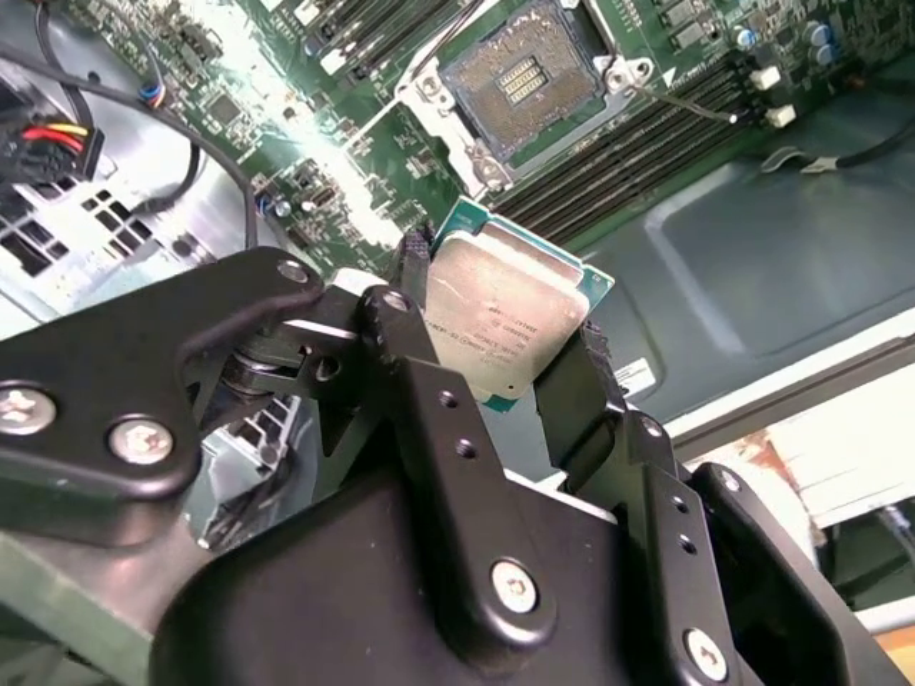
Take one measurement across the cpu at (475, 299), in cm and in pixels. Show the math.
Physical span ≈ 4.1 cm
Edges: (427, 272), (560, 347)
Span in the image = √((560 - 427)² + (347 - 272)²) = 153 px
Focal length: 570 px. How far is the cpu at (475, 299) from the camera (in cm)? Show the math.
Depth = focal length · physical span / span in the image = 570 · 4.1 / 153 = 15.3 cm
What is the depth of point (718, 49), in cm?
25.0
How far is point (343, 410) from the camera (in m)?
0.11
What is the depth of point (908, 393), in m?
0.40
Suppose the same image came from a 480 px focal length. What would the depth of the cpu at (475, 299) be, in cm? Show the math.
Depth = focal length · physical span / span in the image = 480 · 4.1 / 153 = 12.9 cm
